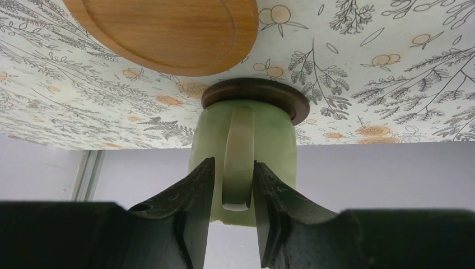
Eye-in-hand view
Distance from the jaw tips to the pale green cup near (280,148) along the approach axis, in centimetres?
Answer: 1.9cm
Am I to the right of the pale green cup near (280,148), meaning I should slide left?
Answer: no
